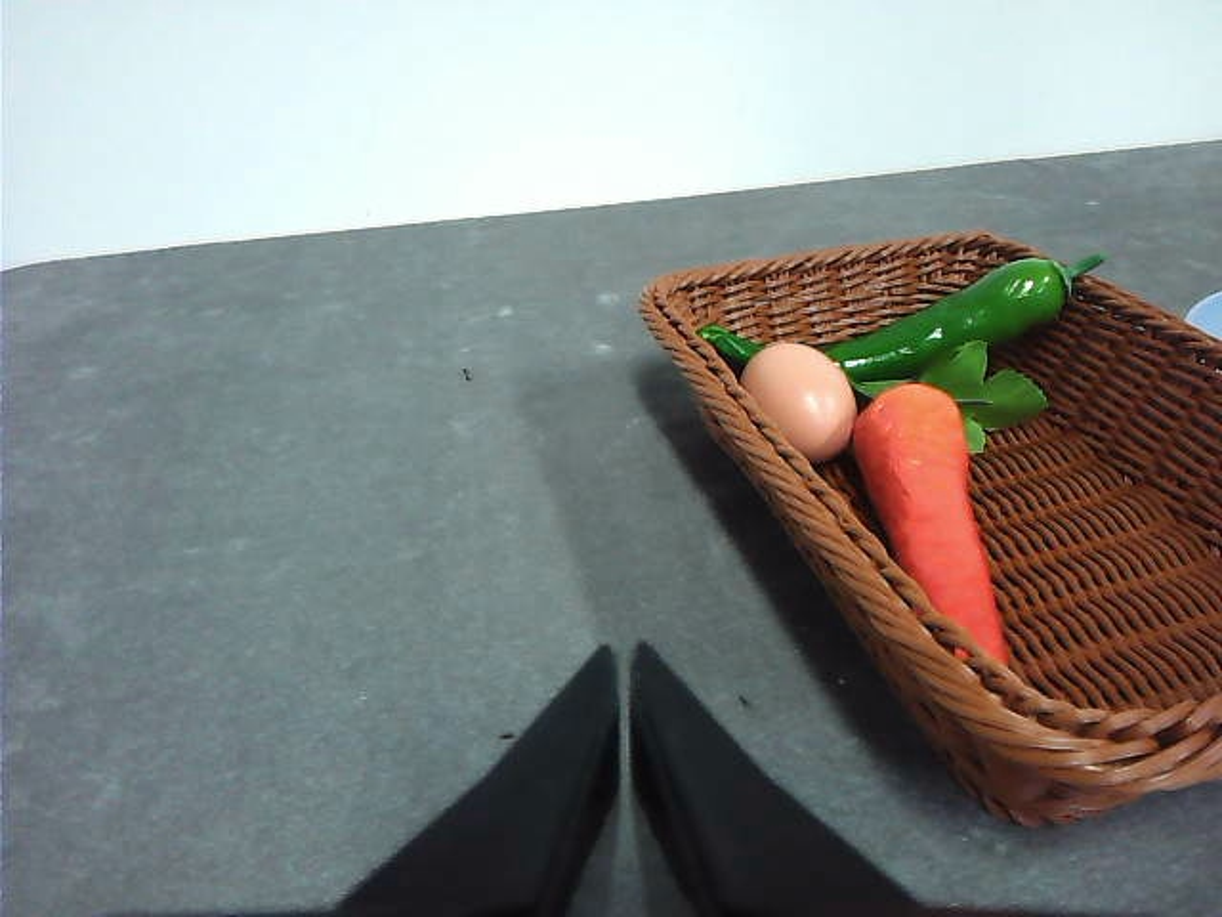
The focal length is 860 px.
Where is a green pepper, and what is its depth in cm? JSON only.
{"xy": [953, 321], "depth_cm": 38.8}
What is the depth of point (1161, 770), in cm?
17.2
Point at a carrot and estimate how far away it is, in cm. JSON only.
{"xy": [934, 505], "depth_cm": 28.5}
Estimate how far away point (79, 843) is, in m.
0.24
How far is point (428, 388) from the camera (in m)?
0.46
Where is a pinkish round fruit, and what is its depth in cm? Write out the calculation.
Position in the image: (802, 400)
Edges: (759, 352), (850, 437)
Size in the image = sqrt((850 - 759)^2 + (437 - 352)^2) = 125 px
True size ≈ 5.3 cm
Distance = focal length * true size / size in the image = 860 * 5.3 / 125 = 36.5 cm
